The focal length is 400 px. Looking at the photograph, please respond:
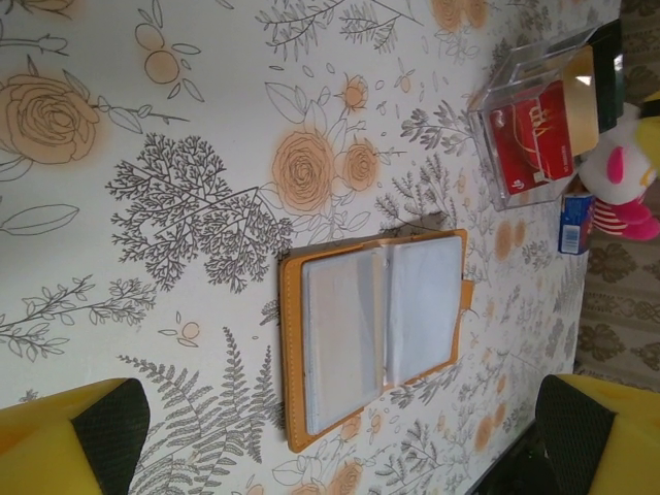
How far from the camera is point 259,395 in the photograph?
0.646 feet

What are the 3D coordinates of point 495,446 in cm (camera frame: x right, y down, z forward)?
(18.2, 22.2, 44.7)

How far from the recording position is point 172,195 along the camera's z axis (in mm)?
154

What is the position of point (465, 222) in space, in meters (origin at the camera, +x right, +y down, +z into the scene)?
(0.107, -0.021, 0.325)

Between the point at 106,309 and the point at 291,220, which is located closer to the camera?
the point at 106,309

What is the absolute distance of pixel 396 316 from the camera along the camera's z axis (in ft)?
0.825

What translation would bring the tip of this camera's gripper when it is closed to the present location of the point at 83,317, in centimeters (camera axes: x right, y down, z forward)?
(-8.8, -1.1, 4.3)

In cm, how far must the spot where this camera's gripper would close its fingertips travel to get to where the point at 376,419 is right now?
19.9

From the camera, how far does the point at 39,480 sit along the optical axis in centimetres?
6.2

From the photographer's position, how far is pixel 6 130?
0.116 meters

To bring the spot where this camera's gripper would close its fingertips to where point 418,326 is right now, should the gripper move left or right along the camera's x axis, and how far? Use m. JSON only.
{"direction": "right", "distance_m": 0.054}

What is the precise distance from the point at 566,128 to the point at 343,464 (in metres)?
0.297

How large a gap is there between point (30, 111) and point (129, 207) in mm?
40

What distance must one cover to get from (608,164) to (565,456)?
1.503 feet

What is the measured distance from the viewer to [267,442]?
20.4 centimetres

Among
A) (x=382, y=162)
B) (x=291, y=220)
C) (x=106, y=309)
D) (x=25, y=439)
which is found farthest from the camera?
(x=382, y=162)

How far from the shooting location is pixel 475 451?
1.342ft

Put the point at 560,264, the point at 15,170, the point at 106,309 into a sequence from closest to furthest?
the point at 15,170, the point at 106,309, the point at 560,264

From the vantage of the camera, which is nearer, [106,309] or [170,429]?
[106,309]

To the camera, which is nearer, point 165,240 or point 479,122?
point 165,240

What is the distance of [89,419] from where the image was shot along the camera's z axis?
7.3 cm

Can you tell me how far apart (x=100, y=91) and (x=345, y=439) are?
0.226 metres

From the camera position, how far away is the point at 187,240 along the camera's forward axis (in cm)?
16.0

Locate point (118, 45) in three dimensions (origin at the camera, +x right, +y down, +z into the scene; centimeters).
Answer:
(-7.2, -6.8, 13.4)

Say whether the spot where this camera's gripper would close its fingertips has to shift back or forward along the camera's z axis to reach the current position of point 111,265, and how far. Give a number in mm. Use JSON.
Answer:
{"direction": "forward", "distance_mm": 48}

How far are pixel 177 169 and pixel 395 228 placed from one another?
14.6 cm

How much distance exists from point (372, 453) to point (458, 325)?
110mm
